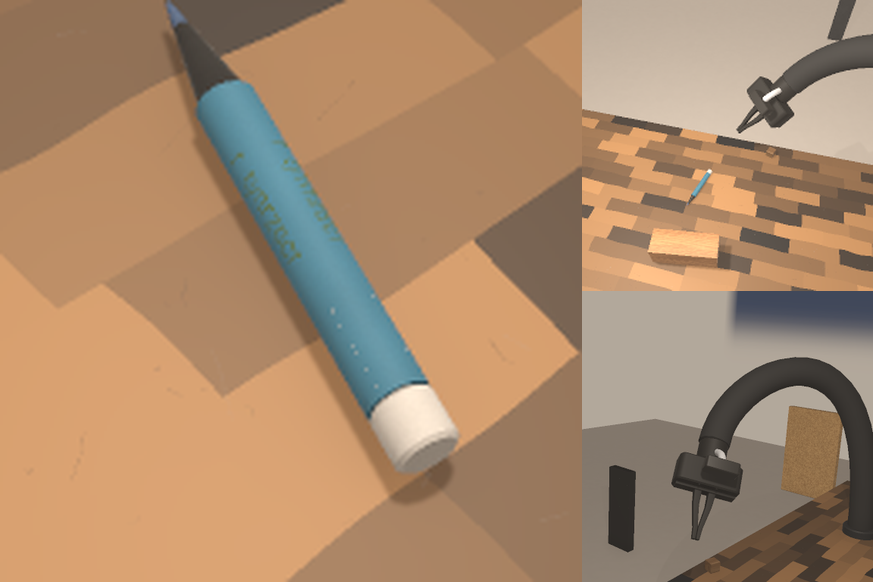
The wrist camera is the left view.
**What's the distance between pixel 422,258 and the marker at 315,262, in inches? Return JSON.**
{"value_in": 1.2}

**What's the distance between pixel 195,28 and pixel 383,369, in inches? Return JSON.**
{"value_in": 4.3}

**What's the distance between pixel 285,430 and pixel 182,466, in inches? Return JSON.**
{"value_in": 0.8}

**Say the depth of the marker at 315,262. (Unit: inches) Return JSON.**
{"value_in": 10.5}

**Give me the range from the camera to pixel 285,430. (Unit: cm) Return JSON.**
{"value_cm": 26.1}

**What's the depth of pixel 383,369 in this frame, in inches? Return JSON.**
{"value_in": 10.0}

